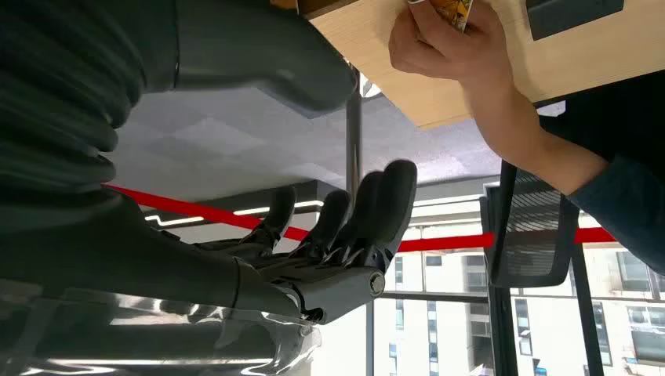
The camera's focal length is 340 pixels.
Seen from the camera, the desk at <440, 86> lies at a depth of 397 millimetres.
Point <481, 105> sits 347 millimetres from the camera.
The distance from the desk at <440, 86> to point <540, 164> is 159 millimetres.
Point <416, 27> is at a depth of 271 millimetres.
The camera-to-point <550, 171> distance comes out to 416 millimetres.
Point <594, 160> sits 404 millimetres from the camera.
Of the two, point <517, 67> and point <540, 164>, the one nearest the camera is point <517, 67>.
